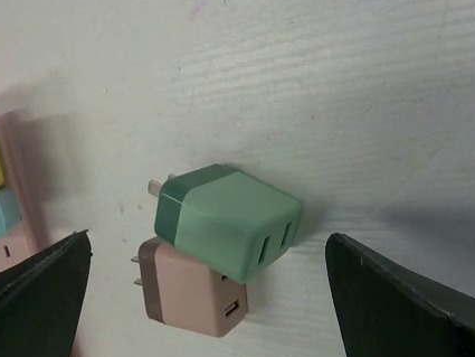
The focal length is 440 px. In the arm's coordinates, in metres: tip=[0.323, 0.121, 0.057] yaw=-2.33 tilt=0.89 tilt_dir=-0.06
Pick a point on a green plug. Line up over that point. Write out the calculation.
Green plug: pixel (230, 219)
Spot straight below the gripper: (225, 236)
Offset right in the image ~ 0.001 m
Offset up in the image ~ 0.006 m
Image right, in the arm's axes = (cos(yaw), sin(yaw)) = (cos(-2.33), sin(-2.33)) = (-0.688, -0.725)
Image up, in the arm's axes = (-sin(yaw), cos(yaw)) = (0.725, -0.688)
Move = offset right * image right + offset up * image up = 0.001 * (-0.688, -0.725) + 0.006 * (0.725, -0.688) = (0.004, -0.005) m
Target = tip + move = (0.323, 0.121) + (0.004, -0.005) = (0.327, 0.116) m
Distance to move = sqrt(0.004**2 + (-0.005)**2) = 0.006 m
Lined up before moving (within 0.02 m)? 0.006 < 0.02, so yes
